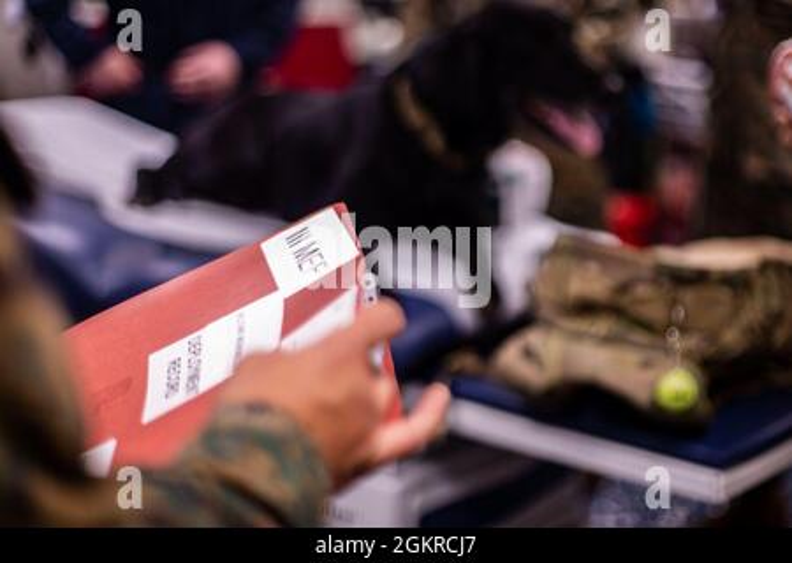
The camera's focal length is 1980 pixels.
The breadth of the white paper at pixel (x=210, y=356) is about 0.04 meters.
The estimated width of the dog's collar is 0.04 meters.
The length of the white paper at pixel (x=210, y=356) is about 0.13 meters.
